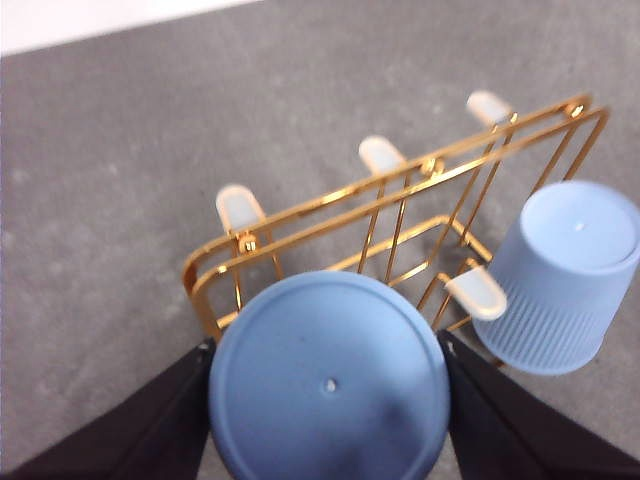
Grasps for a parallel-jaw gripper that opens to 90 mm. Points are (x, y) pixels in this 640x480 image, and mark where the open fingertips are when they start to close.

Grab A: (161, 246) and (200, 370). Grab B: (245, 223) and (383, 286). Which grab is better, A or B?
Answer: B

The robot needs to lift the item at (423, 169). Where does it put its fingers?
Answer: [[307, 221], [352, 273]]

